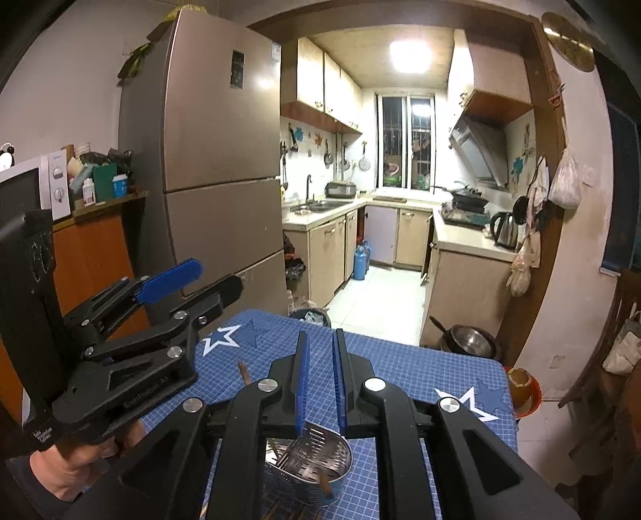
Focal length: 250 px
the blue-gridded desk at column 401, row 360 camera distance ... 0.525 m
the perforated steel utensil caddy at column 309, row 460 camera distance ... 0.299 m
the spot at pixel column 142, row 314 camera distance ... 0.795 m
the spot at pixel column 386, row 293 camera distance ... 2.325 m
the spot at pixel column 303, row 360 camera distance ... 0.095 m
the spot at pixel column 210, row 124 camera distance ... 0.649 m
